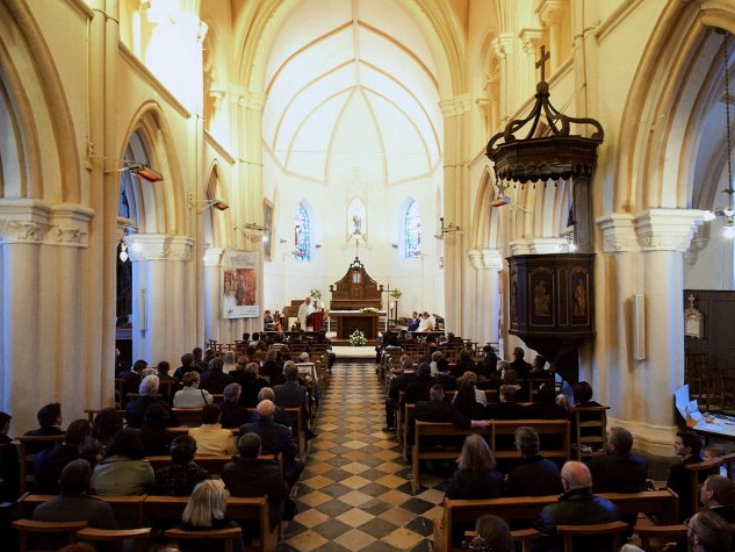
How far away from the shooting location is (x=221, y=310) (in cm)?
1640

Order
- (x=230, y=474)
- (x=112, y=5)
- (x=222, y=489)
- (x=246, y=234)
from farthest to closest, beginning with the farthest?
(x=246, y=234) > (x=112, y=5) > (x=230, y=474) > (x=222, y=489)

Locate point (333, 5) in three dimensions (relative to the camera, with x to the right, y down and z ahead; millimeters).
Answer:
(-1250, -10201, 20299)

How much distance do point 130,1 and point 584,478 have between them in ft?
38.0

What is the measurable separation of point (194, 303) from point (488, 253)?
27.5 ft

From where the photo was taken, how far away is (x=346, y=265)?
96.3 feet

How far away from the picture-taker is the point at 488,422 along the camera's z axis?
238 inches

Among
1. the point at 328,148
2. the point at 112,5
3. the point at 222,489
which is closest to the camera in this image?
the point at 222,489

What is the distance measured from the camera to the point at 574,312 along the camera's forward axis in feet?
26.6

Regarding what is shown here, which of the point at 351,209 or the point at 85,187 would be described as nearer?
the point at 85,187

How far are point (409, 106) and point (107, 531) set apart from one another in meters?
25.7

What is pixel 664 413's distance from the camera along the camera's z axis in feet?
23.8

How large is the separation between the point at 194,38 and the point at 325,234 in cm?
1717

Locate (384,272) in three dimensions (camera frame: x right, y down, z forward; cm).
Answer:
(97, -21, 2923)

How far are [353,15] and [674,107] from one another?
55.4ft

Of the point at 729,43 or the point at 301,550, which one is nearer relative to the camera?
the point at 301,550

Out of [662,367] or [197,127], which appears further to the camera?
[197,127]

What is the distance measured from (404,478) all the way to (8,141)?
21.8ft

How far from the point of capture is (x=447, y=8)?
17.3 meters

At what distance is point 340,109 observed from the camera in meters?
28.1

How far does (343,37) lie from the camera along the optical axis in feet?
75.0

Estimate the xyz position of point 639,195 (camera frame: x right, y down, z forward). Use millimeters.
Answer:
(3862, -1141, 7528)

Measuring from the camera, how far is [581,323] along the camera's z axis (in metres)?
8.18
